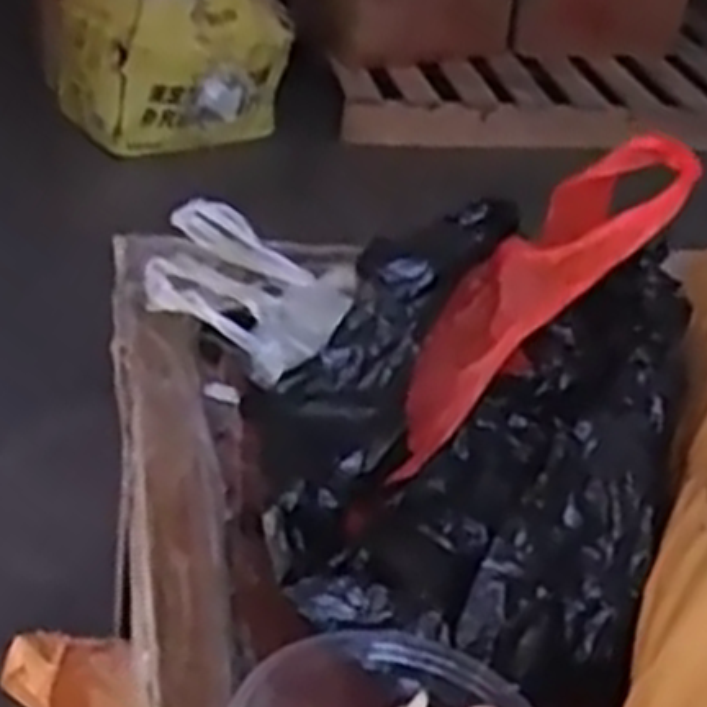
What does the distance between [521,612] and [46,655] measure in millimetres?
594

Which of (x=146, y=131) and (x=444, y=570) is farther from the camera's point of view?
(x=146, y=131)

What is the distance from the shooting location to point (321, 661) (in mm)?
587

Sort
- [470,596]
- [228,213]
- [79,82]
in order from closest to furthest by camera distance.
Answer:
[470,596]
[228,213]
[79,82]

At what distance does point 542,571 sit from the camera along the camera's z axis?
608 millimetres

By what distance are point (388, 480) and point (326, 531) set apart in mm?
40

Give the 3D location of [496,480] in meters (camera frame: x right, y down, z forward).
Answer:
(0.070, 0.063, 0.640)

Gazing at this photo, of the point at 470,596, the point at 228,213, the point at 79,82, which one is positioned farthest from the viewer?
the point at 79,82

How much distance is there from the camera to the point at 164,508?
0.697 meters

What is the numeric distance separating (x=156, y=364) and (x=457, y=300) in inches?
9.15

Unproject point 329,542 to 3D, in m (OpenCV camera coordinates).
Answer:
(-0.011, 0.091, 0.621)

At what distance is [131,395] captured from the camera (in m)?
0.793

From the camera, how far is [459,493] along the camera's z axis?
634 millimetres

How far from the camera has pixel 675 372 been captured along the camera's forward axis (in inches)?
26.31

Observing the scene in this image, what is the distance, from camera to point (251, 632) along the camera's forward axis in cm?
66.8

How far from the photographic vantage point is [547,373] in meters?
0.659

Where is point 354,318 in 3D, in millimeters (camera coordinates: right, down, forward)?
(0, -18, 657)

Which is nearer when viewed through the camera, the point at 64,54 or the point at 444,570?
the point at 444,570

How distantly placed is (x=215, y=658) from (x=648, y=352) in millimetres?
262

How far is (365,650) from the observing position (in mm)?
584

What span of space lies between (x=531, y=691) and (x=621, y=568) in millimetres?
71

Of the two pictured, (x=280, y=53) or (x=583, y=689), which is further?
(x=280, y=53)

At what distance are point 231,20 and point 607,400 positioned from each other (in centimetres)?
227.5
